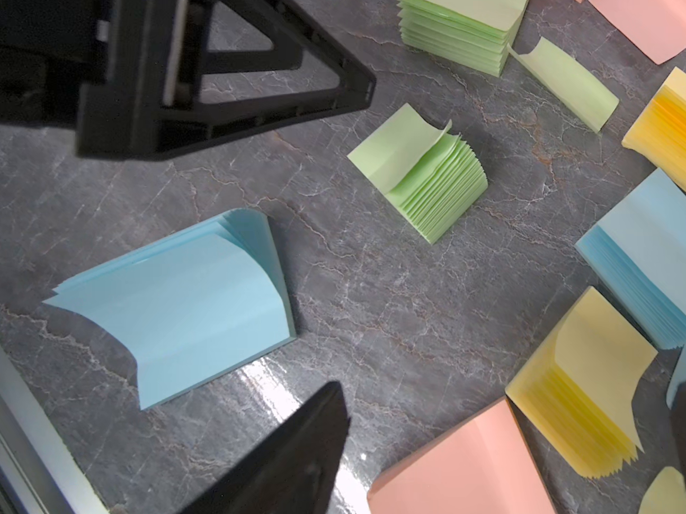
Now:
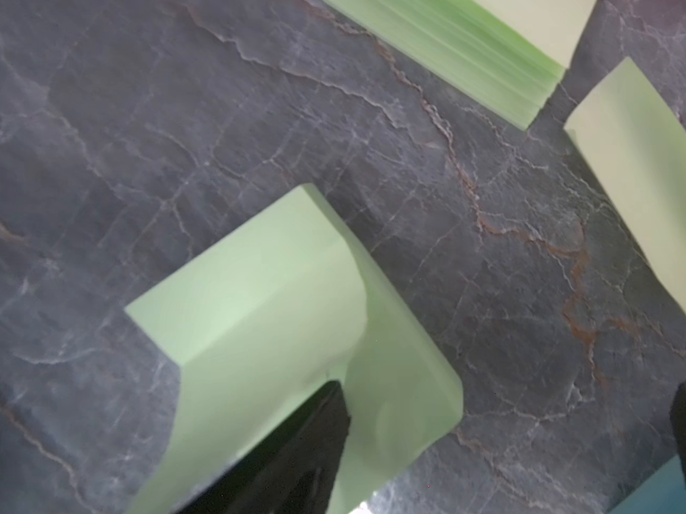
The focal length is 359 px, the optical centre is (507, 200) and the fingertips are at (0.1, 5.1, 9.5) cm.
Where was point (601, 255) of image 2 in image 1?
[547, 124]
